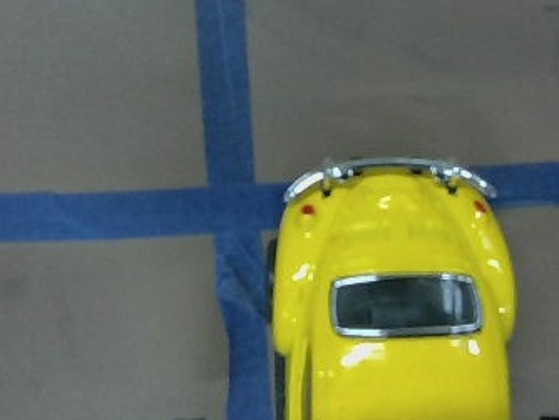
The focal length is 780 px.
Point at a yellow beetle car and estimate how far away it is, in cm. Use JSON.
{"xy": [394, 275], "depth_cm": 13.8}
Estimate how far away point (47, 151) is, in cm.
16.1
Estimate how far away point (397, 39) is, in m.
0.161
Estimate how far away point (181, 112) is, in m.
0.162
